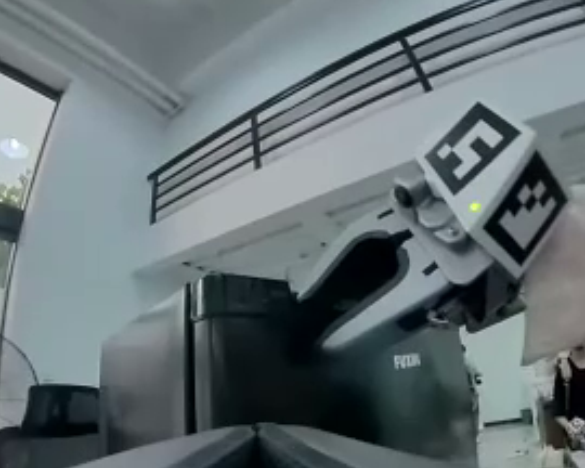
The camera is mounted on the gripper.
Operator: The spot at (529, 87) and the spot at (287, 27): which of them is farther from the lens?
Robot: the spot at (287, 27)
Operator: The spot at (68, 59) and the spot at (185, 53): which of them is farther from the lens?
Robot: the spot at (185, 53)
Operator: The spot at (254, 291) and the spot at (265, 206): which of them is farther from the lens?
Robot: the spot at (265, 206)
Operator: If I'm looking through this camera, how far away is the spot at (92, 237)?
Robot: ~3.01 m
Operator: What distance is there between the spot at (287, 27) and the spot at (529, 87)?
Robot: ~2.85 m
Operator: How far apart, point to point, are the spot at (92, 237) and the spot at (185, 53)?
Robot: ~2.87 m
